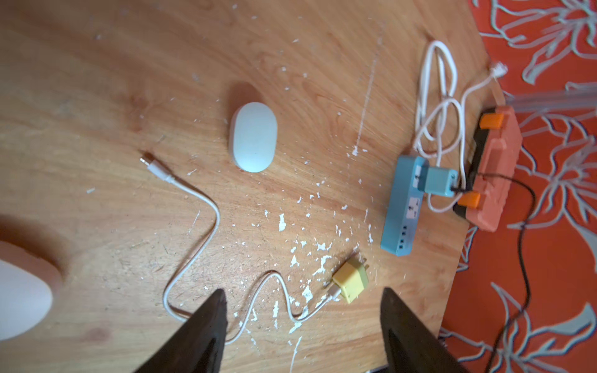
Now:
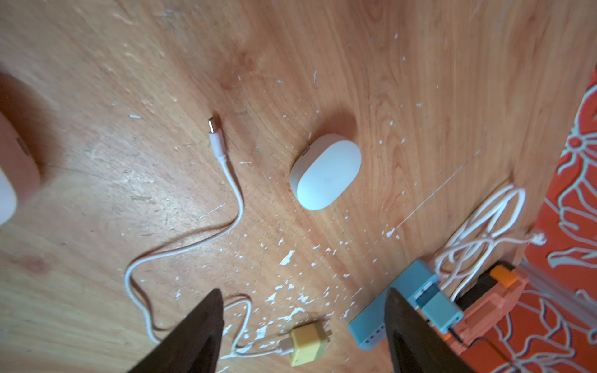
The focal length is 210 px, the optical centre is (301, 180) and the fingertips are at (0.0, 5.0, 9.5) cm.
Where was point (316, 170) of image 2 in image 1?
[242, 141]
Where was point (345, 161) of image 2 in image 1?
[259, 119]
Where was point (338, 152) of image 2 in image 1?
[248, 116]
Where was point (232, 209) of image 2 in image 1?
[208, 211]
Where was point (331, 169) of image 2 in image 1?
[253, 131]
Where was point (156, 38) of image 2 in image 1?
[67, 129]
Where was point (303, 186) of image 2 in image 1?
[242, 158]
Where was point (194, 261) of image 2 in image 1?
[209, 267]
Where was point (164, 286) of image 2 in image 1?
[200, 299]
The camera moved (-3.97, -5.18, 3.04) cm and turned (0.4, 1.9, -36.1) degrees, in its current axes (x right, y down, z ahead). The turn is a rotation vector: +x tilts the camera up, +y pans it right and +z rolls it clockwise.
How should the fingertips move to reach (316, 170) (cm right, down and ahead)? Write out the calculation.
Match in image 1: (242, 141)
Lens distortion: small
Without the rotation = (242, 141) rotated by (-0.4, -1.9, 36.1) degrees = (269, 113)
Shift in y = 113 - 170 = -57 px
Pixels from centre = 113 - 180 = -67 px
Depth = (focal length * move down - pixels from centre * move ahead) / shift = (210 * (-5.18) - (-67) * 3.04) / (-57) = (-1087.8 - (-203.68)) / (-57) = -884.12 / (-57) = 15.5 cm
Right of the camera = (x - centre x) * depth / focal length = (316 - 301) * 15.5 / 210 = 1.1 cm
Down from the camera = (y - centre y) * depth / focal length = (170 - 180) * 15.5 / 210 = -0.7 cm
Offset = (right, down, depth) - fingertips = (1.1, -0.7, 15.5) - (0.0, 5.0, 9.5) = (1.1, -5.7, 6.0) cm
Between the fingers? no
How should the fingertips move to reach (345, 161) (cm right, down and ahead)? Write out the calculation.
Match in image 1: (259, 119)
Lens distortion: small
Without the rotation = (259, 119) rotated by (-0.4, -1.9, 36.1) degrees = (296, 105)
Shift in y = 105 - 161 = -56 px
Pixels from centre = 105 - 180 = -75 px
Depth = (focal length * move down - pixels from centre * move ahead) / shift = (210 * (-5.18) - (-75) * 3.04) / (-56) = (-1087.8 - (-228)) / (-56) = -859.8 / (-56) = 15.4 cm
Right of the camera = (x - centre x) * depth / focal length = (345 - 301) * 15.4 / 210 = 3.2 cm
Down from the camera = (y - centre y) * depth / focal length = (161 - 180) * 15.4 / 210 = -1.4 cm
Offset = (right, down, depth) - fingertips = (3.2, -1.4, 15.4) - (0.0, 5.0, 9.5) = (3.2, -6.4, 5.9) cm
Between the fingers? no
